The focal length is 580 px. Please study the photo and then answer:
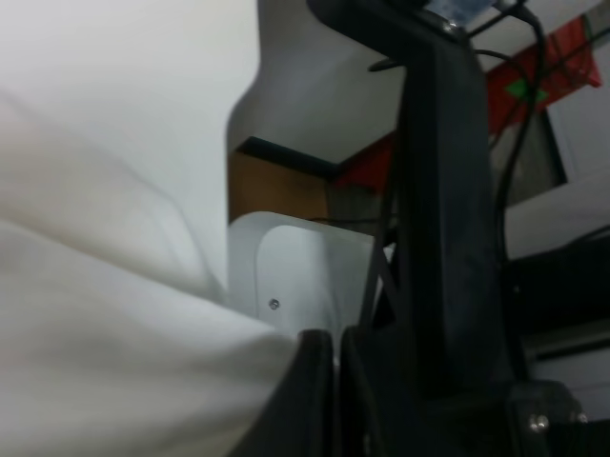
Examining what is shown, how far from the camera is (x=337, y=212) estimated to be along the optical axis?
154.4 centimetres

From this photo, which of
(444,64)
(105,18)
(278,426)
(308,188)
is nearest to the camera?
(278,426)

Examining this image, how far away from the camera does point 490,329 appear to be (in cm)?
37.4

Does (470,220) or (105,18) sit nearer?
(105,18)

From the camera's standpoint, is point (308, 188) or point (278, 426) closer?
point (278, 426)

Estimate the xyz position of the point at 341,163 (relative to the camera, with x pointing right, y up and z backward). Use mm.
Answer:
(79, 175, -1461)

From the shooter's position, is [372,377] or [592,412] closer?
[372,377]

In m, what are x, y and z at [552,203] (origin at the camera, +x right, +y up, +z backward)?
(0.214, 0.026, -0.517)

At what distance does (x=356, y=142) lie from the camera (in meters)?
1.365

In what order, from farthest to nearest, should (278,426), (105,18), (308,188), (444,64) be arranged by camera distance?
(308,188) > (444,64) > (105,18) > (278,426)

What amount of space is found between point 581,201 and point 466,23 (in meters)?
0.203

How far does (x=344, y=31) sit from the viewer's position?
338mm

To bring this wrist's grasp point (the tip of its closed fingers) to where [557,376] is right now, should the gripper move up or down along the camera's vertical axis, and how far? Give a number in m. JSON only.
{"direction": "down", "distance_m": 0.066}

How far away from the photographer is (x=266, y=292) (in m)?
0.468

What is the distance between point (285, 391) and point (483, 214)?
0.313 metres

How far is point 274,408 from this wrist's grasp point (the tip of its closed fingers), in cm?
3.4

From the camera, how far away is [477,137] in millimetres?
385

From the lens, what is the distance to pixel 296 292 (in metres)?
0.491

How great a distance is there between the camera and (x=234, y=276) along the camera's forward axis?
1.488 feet

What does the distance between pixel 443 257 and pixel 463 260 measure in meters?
0.019

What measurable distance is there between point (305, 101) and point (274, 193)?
323 mm

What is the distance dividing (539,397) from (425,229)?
0.118 meters

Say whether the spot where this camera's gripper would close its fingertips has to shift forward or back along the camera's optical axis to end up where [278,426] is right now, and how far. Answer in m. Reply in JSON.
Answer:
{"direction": "back", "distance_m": 0.038}

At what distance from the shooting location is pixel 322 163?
145.8 cm

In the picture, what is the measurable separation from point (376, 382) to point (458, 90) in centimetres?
31.2

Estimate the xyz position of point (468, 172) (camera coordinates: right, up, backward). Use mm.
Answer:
(102, 38, -374)

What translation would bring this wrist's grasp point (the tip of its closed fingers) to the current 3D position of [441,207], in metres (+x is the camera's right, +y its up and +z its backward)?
(0.077, 0.046, -0.232)
